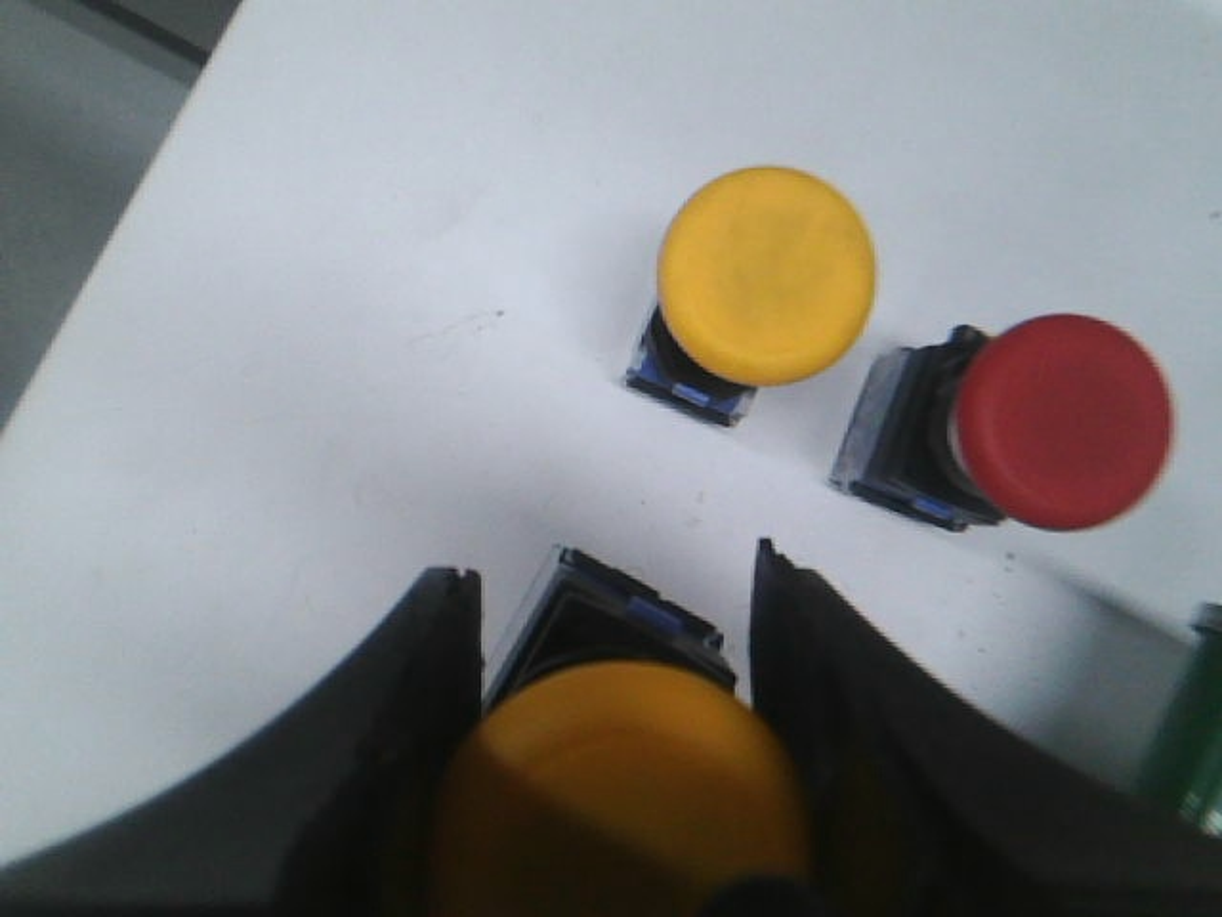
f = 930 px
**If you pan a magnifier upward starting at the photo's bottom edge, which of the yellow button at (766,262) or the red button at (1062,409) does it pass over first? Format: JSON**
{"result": "the red button"}

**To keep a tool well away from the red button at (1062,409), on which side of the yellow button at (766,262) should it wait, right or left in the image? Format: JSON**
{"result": "left"}

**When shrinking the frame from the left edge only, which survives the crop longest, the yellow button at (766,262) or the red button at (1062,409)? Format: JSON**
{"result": "the red button"}

